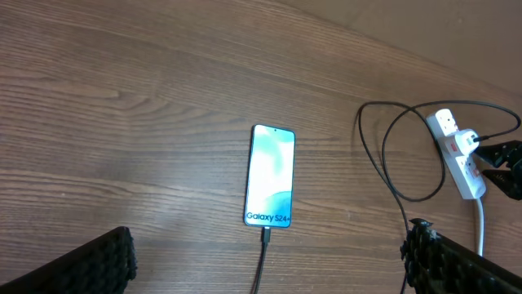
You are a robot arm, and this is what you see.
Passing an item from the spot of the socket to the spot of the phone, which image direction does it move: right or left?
left
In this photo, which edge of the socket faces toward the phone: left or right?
left
